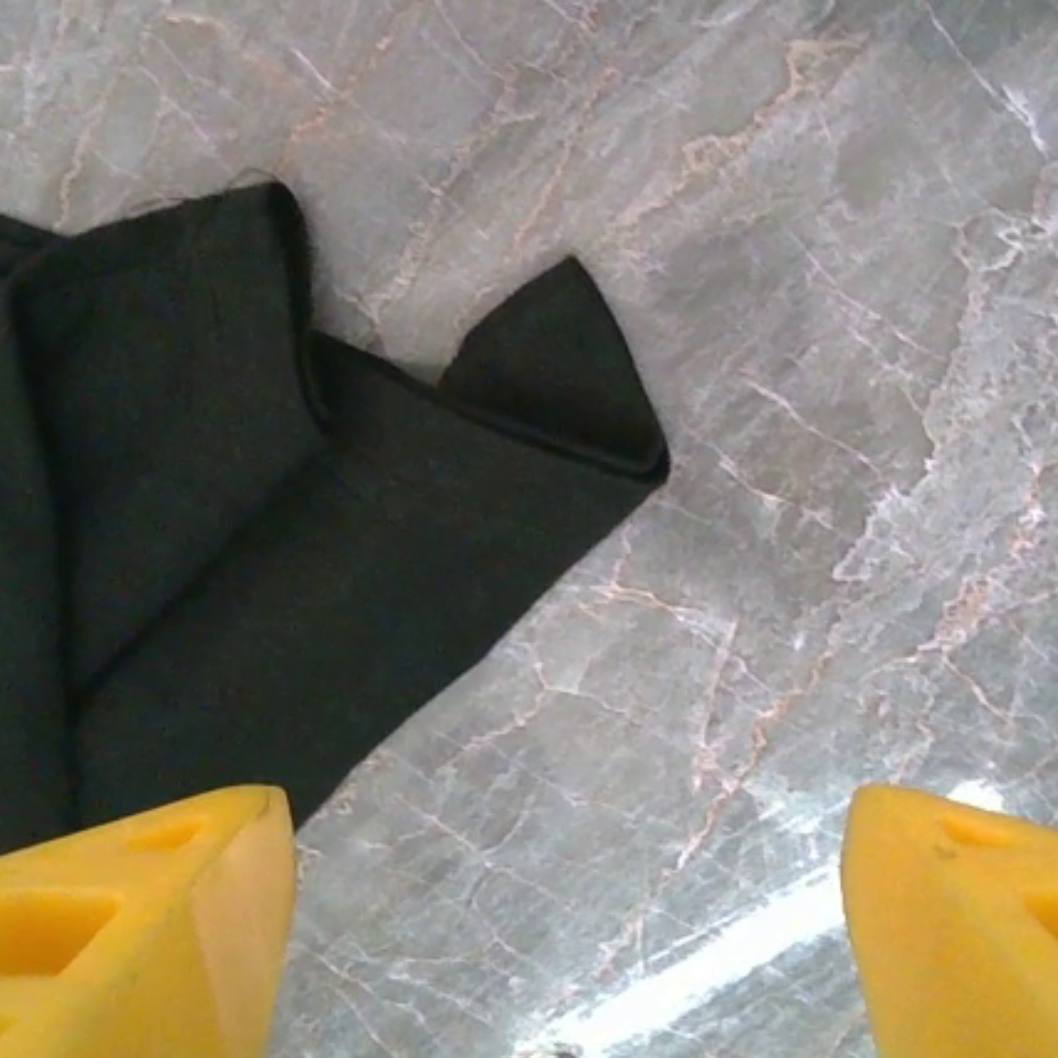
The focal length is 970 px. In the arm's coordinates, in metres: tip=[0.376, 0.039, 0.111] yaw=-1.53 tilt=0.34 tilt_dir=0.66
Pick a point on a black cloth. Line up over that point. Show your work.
Black cloth: at (122, 547)
Spot straight below the gripper: (667, 566)
Error right in the picture ≈ -0.105 m
Error up in the picture ≈ 0.003 m
Picture right, in the arm's axes = (cos(yaw), sin(yaw)) = (cos(-1.53), sin(-1.53)) = (0.041, -0.999)
Picture up, in the arm's axes = (-sin(yaw), cos(yaw)) = (0.999, 0.041)
Move = error right × picture right + error up × picture up = -0.105 × (0.041, -0.999) + 0.003 × (0.999, 0.041) = (-0.001, 0.105) m
Goal = tip + move = (0.376, 0.039) + (-0.001, 0.105) = (0.375, 0.144) m
Distance to move = √((-0.001)² + 0.105²) = 0.105 m
Lined up before the move (within 0.02 m)? 0.105 ≥ 0.02, so no
